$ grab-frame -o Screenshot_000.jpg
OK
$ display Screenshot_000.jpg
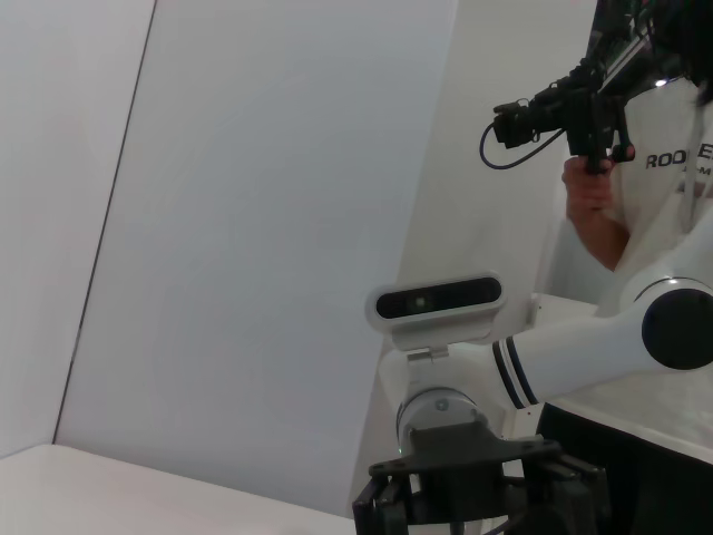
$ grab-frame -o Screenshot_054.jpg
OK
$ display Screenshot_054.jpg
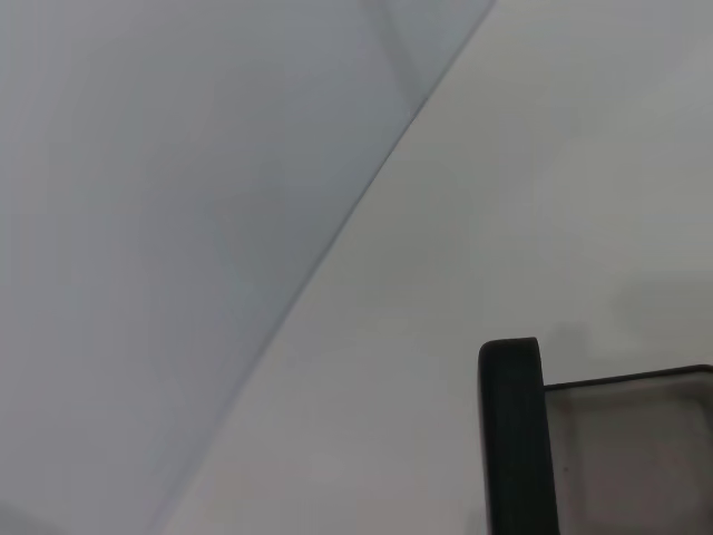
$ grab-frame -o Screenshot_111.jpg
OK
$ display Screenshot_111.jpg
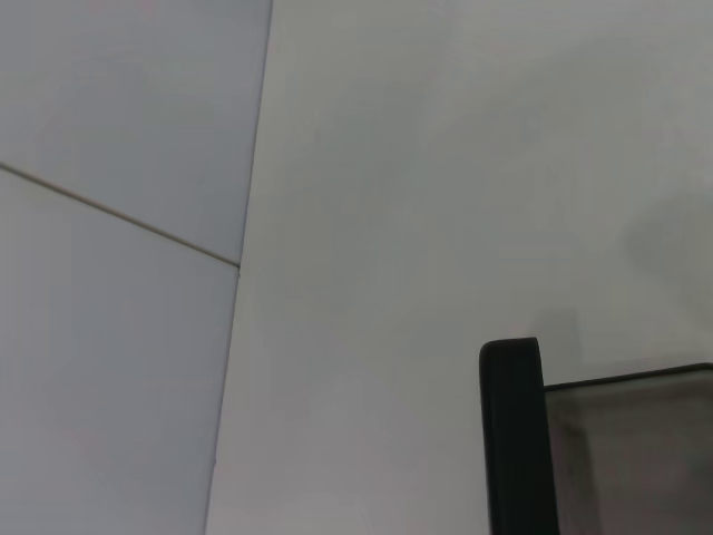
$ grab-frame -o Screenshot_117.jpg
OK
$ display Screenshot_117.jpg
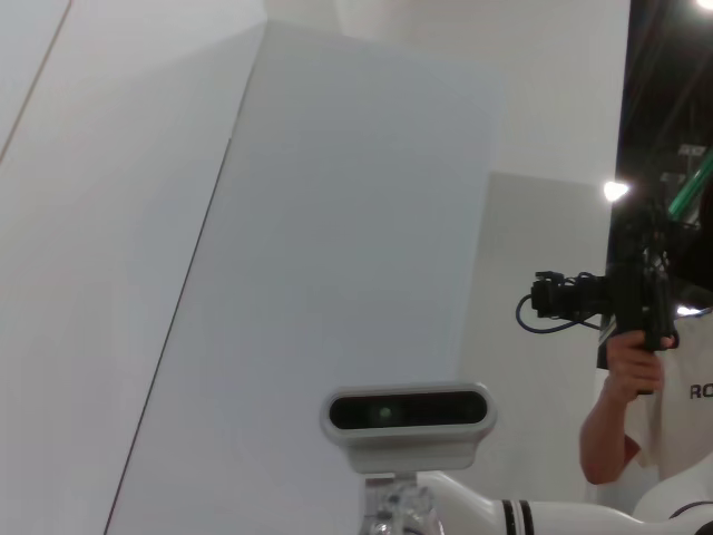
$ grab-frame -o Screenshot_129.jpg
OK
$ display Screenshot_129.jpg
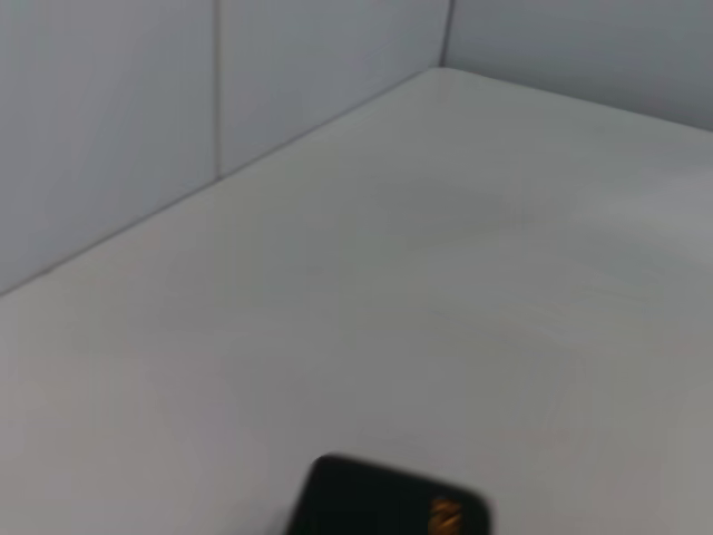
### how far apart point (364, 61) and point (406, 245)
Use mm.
~239mm

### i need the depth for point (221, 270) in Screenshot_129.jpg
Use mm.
Around 363mm.

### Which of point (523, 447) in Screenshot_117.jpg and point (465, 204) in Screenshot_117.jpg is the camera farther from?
Looks like point (523, 447) in Screenshot_117.jpg.

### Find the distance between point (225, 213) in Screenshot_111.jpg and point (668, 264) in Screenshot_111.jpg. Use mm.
Straight line: 301mm.

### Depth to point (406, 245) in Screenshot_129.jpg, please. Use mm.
Point (406, 245) in Screenshot_129.jpg sits about 402mm away.

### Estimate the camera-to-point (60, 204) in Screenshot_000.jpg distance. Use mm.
That's 781mm.

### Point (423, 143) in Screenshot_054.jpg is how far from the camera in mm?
Maybe 522mm.

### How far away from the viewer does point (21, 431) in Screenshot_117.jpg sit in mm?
651mm, roughly.

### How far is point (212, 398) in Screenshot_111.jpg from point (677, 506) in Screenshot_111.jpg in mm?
274mm or so.

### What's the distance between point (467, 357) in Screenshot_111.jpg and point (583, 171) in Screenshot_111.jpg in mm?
Approximately 97mm.

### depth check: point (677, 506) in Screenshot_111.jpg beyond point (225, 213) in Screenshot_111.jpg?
No.

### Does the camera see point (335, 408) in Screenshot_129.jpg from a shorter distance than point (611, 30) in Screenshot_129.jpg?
Yes.

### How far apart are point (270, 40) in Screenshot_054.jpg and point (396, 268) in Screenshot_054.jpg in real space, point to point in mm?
I'd say 168mm.

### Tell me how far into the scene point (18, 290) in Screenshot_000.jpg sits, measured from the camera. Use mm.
It's roughly 731mm from the lens.

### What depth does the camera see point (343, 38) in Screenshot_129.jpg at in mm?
531mm, roughly.

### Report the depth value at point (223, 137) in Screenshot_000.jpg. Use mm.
Roughly 899mm.

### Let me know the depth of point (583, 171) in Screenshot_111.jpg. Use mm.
Maybe 300mm.

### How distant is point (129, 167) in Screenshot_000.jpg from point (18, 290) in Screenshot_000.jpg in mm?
Close to 236mm.

